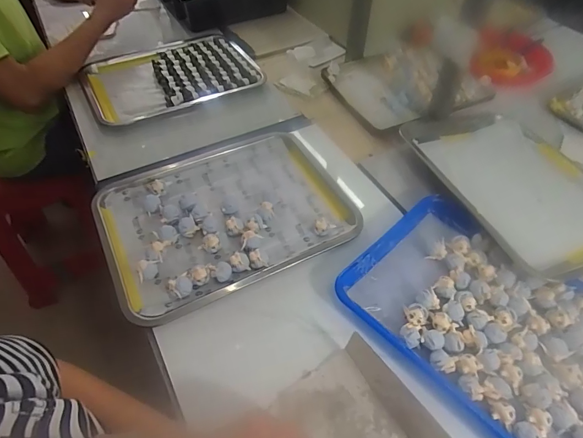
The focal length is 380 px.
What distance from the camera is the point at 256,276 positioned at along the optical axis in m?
0.515

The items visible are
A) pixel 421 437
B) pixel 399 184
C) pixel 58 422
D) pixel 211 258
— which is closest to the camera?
pixel 58 422

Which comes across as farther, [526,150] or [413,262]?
[526,150]

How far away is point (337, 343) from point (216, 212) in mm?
264

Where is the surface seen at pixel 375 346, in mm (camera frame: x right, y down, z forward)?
(101, 154, 463)

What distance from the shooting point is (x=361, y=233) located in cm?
55.8

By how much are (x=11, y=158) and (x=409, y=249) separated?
42.39 inches

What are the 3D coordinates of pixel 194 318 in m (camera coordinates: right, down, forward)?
(-0.123, 0.126, 0.482)

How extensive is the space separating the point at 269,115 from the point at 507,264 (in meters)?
0.534

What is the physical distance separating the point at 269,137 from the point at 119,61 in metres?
0.508

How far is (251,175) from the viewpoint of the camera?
2.189 ft

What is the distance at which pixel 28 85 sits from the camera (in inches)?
33.43

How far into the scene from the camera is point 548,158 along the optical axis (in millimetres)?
694

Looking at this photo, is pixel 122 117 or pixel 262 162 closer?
pixel 262 162

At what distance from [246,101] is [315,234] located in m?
0.383

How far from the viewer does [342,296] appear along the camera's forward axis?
500 millimetres

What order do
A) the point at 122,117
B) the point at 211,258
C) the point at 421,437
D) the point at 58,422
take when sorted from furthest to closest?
the point at 122,117 → the point at 211,258 → the point at 421,437 → the point at 58,422

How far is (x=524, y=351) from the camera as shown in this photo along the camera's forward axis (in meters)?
0.453

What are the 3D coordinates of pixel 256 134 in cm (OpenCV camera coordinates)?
(-6.6, -15.7, 71.2)

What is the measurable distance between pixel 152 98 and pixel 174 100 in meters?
0.049

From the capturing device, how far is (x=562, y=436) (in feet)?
1.318

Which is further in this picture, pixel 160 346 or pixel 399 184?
pixel 399 184

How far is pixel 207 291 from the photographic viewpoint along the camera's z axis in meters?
0.503
